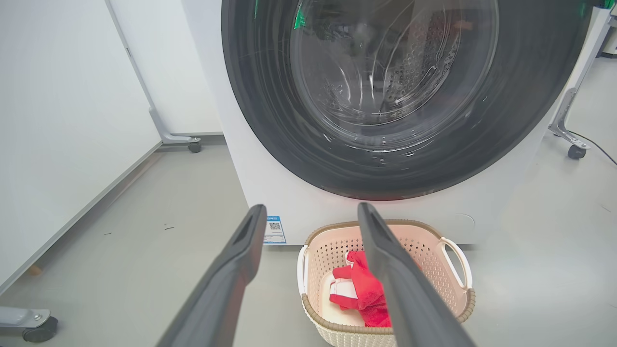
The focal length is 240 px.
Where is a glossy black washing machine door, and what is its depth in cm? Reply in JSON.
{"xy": [270, 120], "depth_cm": 38.2}
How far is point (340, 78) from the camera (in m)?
0.409
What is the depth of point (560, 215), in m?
0.641
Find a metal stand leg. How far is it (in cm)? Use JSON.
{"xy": [569, 134], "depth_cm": 89.7}
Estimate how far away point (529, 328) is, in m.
0.422
